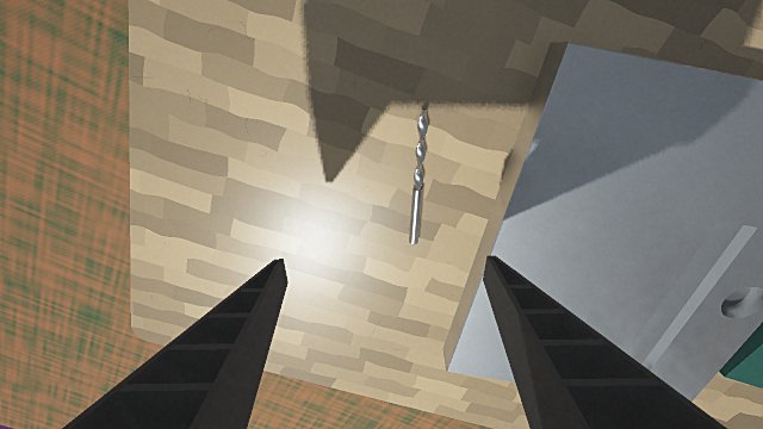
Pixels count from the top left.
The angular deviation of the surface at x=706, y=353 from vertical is 90 deg.
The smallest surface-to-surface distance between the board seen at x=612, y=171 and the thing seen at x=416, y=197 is 3.2 centimeters.
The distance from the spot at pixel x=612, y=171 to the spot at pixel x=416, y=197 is 8.1 centimeters.
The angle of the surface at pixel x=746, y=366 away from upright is 89 deg.
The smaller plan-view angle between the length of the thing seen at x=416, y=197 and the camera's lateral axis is 88 deg.
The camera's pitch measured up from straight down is 26 deg.
